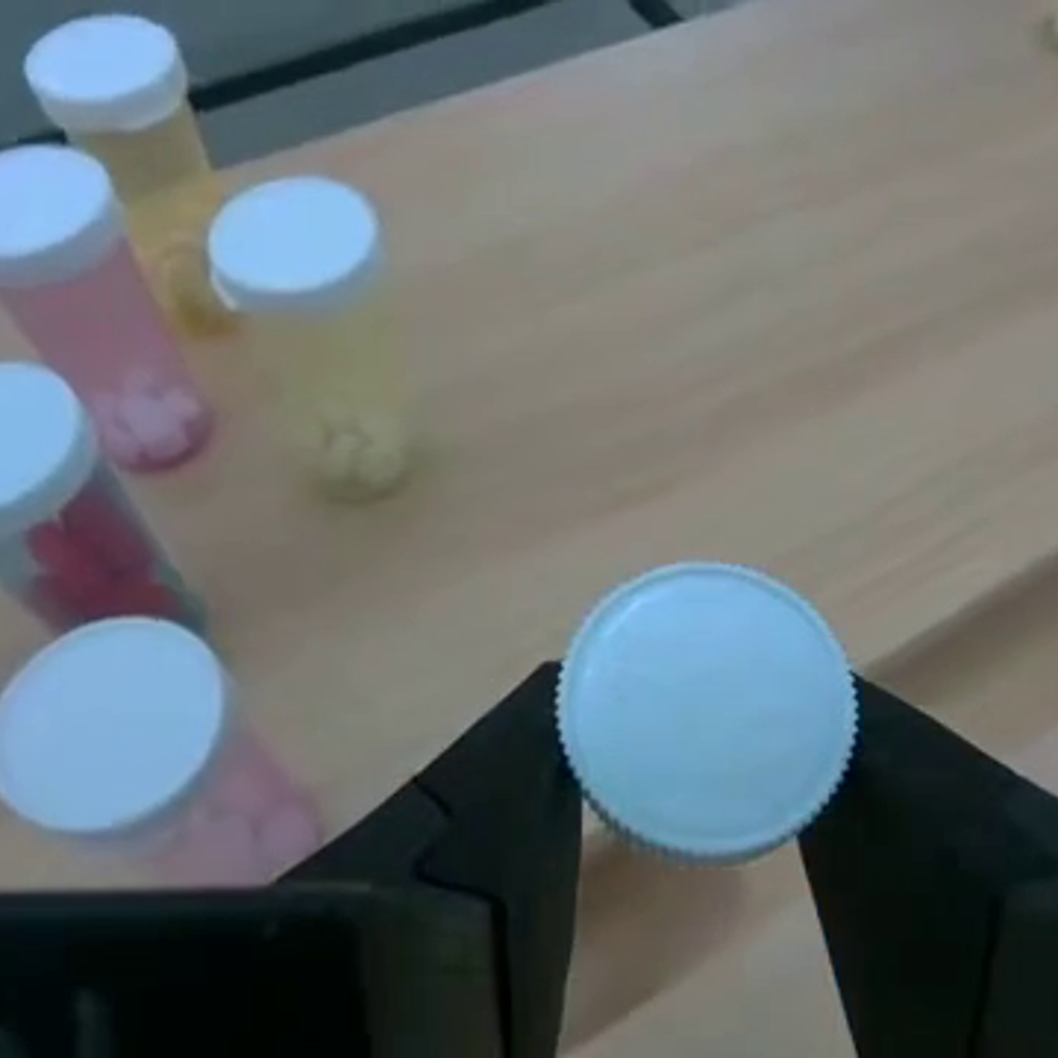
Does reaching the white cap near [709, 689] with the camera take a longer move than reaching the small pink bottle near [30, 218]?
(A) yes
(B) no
B
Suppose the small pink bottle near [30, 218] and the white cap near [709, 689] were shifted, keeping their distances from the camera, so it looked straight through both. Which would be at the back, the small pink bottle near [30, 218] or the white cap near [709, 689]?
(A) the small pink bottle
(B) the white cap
A
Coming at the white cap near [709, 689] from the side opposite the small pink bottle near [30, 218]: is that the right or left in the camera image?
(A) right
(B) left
A
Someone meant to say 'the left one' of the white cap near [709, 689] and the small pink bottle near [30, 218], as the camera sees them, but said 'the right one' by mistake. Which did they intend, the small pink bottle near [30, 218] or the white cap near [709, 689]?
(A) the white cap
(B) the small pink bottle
B
